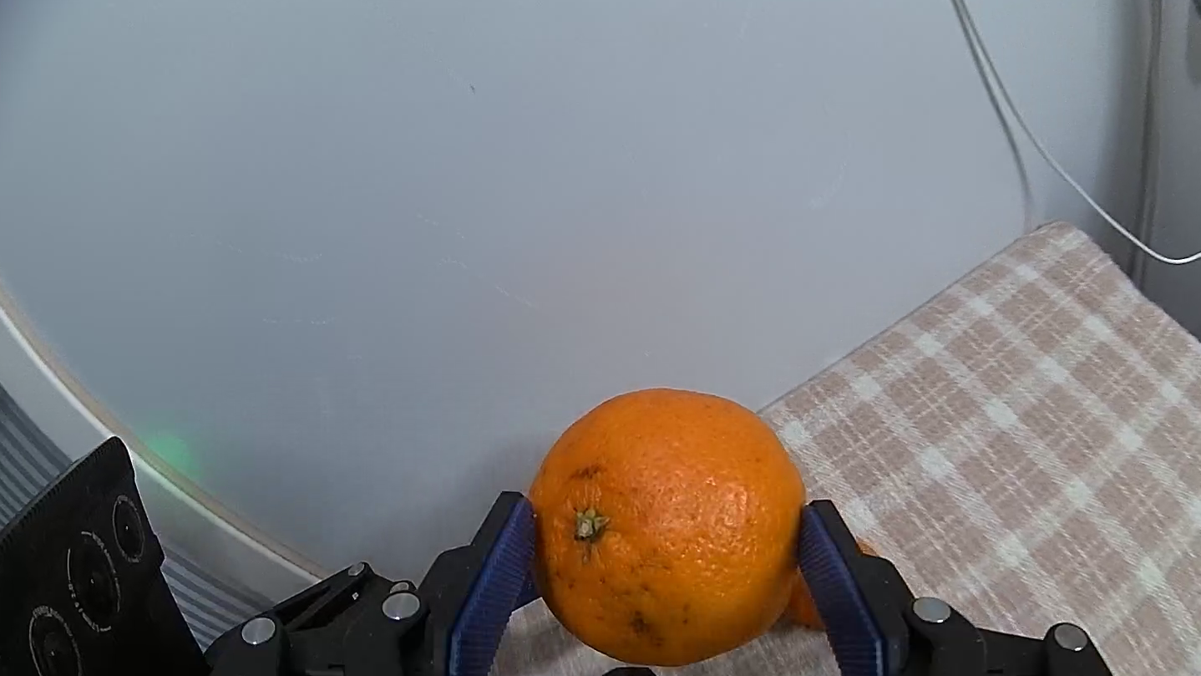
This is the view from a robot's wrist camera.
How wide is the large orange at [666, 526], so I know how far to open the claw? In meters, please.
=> 0.060
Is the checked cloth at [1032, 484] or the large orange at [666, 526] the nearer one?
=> large orange
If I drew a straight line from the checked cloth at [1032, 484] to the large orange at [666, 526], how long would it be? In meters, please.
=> 0.150
